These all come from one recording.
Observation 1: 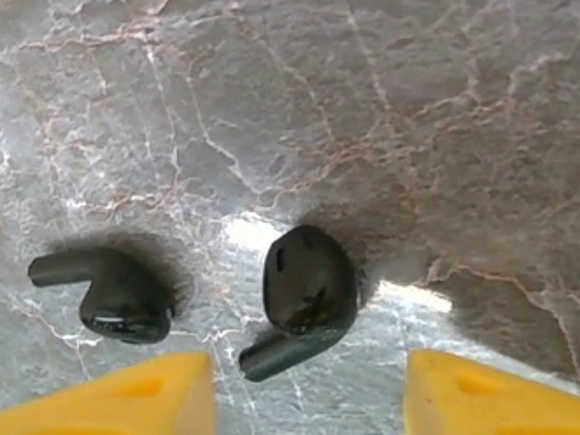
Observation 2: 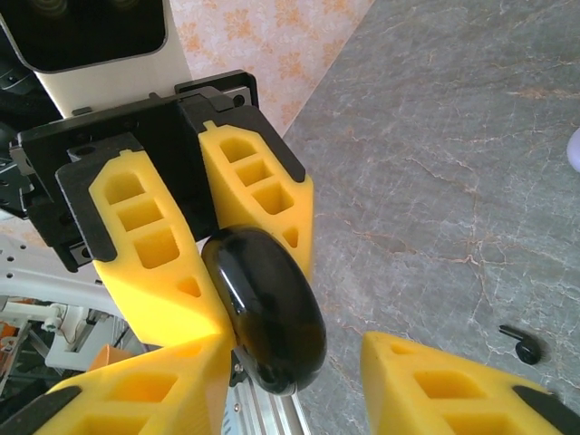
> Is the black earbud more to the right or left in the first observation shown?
left
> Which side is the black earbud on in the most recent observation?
right
